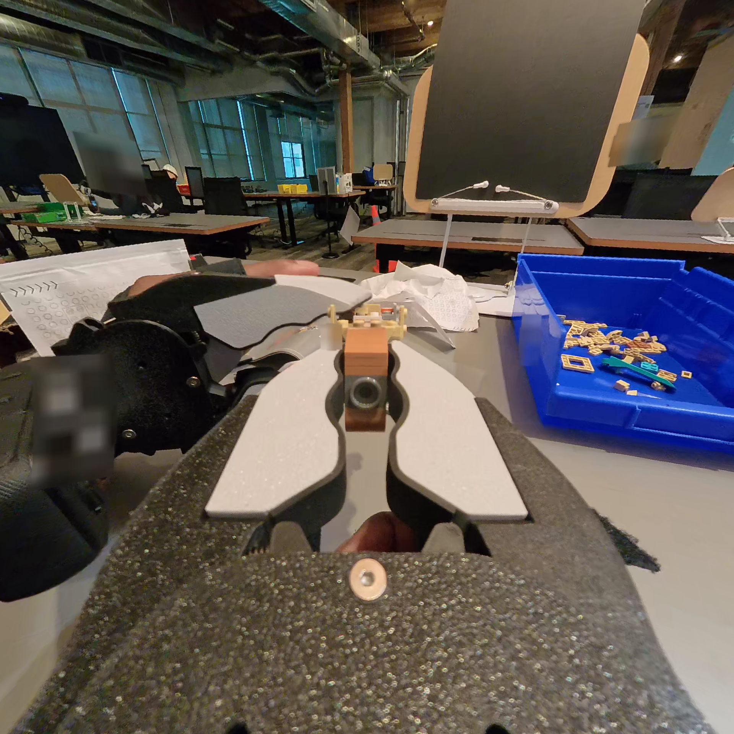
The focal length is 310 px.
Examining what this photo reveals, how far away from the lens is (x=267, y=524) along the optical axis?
6.2 cm

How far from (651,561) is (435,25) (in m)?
7.476

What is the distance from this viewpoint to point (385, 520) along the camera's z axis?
6.94 inches

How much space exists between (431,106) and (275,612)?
0.724m

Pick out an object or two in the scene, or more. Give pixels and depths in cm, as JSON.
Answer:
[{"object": "stand", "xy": [516, 99], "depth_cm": 49.5}, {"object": "blue bin", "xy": [595, 421], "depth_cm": 26.4}, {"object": "printed white bag", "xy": [91, 286], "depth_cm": 32.9}, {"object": "grey table", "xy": [658, 528], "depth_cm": 21.4}]

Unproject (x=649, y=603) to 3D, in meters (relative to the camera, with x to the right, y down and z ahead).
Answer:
(0.162, 0.135, 0.176)

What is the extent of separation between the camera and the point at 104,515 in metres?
0.102

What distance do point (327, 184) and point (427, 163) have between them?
3.888 m

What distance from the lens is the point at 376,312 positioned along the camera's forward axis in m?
0.140

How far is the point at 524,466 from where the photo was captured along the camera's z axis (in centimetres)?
7.3

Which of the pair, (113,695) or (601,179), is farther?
(601,179)

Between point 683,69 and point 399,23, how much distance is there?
4.420m

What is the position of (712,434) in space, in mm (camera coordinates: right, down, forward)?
(272, 53, 243)

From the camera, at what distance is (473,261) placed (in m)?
1.761

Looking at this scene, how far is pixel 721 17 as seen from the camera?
12.787 ft

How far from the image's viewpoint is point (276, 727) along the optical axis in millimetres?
36

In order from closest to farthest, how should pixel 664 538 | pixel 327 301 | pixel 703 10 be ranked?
pixel 327 301 → pixel 664 538 → pixel 703 10

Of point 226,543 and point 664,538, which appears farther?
point 664,538
